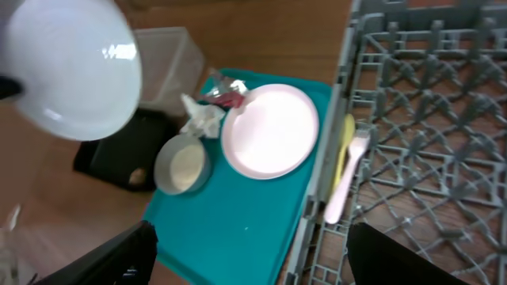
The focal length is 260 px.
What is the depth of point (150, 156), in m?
0.601
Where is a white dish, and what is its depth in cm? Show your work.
Position in the image: (270, 131)
Edges: (234, 168), (306, 96)
Size in the image = √((306 - 234)² + (168 - 96)²) = 102 px
Actual size ≈ 18.9 cm
Depth = focal length · actual size / size in the image = 260 · 18.9 / 102 = 48.2 cm
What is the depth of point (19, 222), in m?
0.738
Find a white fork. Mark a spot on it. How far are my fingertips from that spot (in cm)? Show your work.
Where the fingertips would meet: pixel (250, 235), depth ≈ 9.5 cm
White fork: pixel (358, 146), depth ≈ 38.3 cm
Forward = object depth - fingertip depth = 38.3 - 9.5 = 28.8 cm
Right of the fingertips ≈ 16.0 cm
Down from the fingertips ≈ -2.7 cm
Distance = √(forward² + right² + down²) = √(28.8² + 16.0² + (-2.7)²) = 33.1 cm
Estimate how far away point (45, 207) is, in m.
0.708
